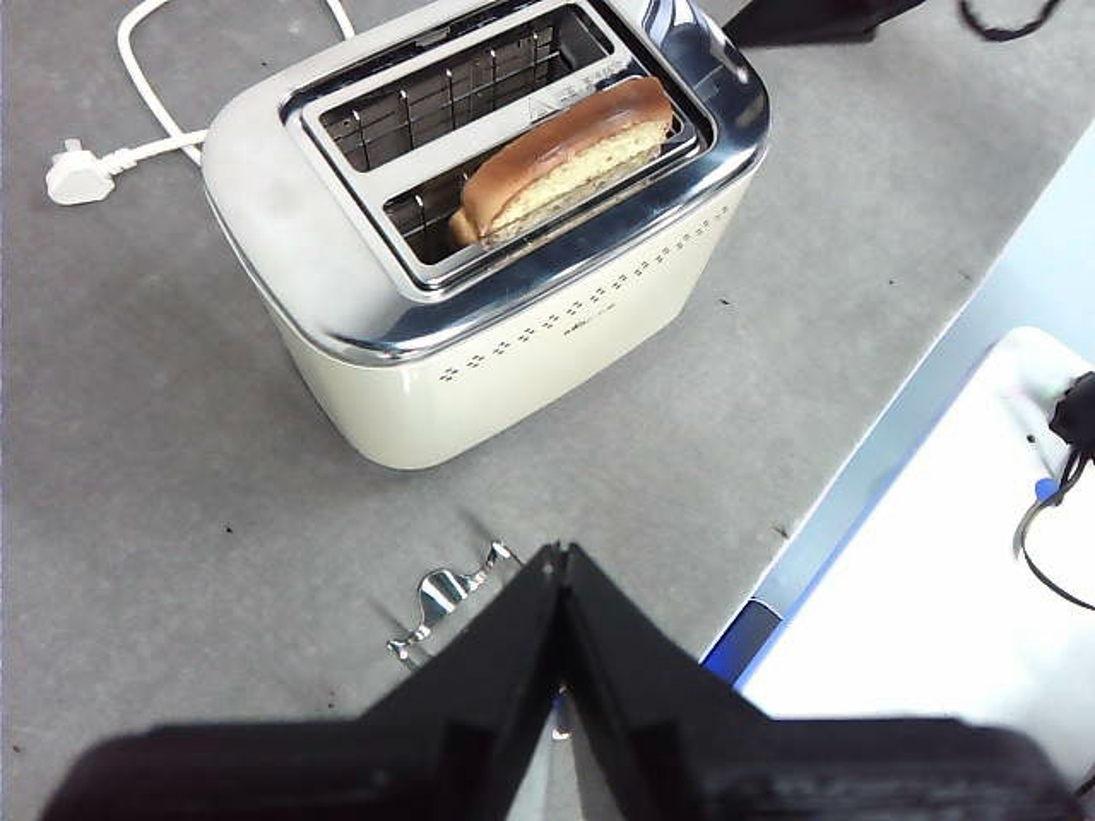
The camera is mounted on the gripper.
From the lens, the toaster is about 30.8 cm away.
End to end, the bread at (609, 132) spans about 10.5 cm.
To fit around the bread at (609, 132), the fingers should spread 3.6 cm.
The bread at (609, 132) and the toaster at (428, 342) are 11.3 cm apart.
